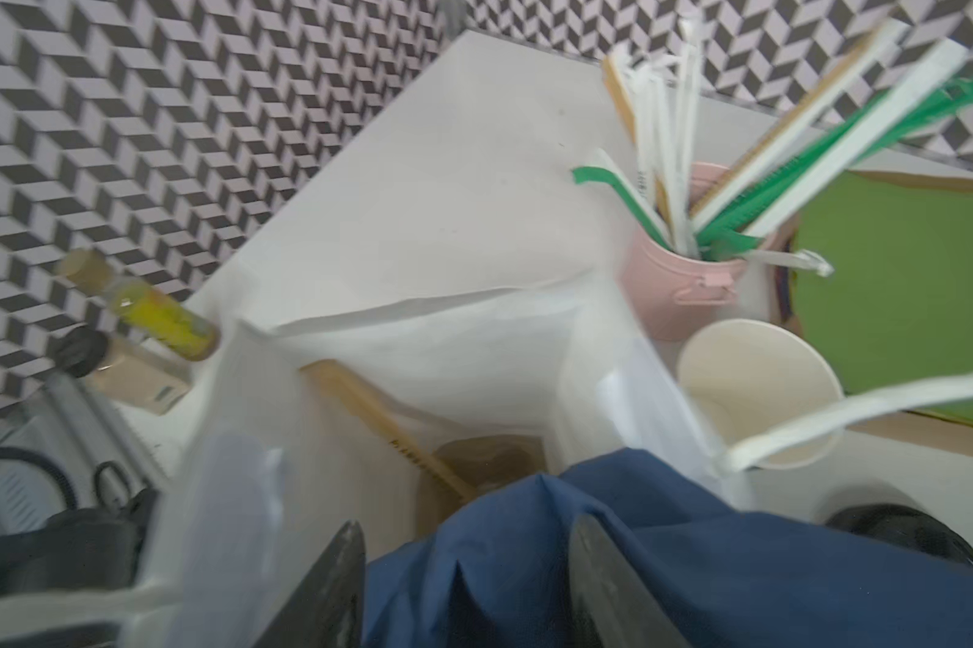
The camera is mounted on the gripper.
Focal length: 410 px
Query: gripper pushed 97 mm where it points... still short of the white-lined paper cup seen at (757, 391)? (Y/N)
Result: Y
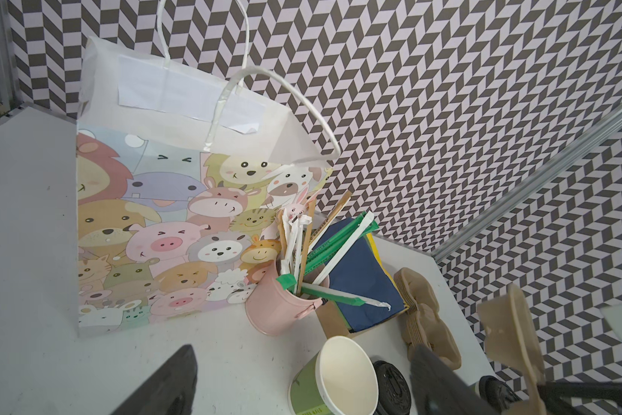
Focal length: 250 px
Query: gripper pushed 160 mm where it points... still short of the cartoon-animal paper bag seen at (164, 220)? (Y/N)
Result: N
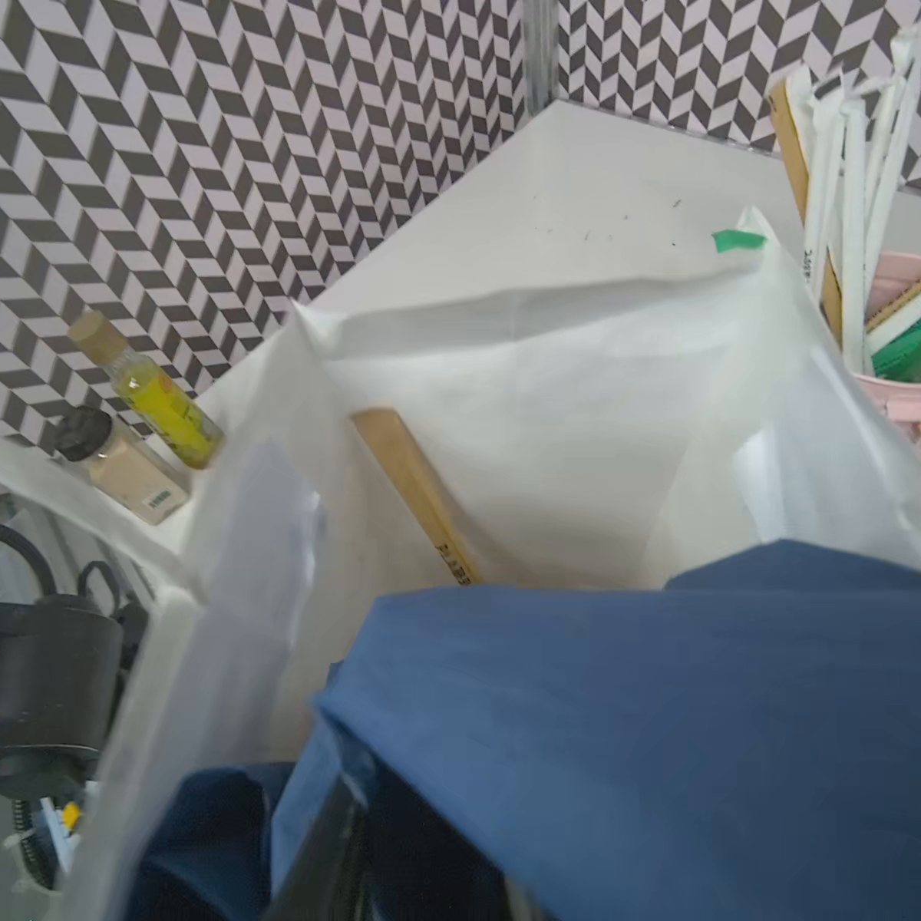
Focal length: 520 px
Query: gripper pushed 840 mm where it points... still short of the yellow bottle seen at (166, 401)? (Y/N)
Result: N
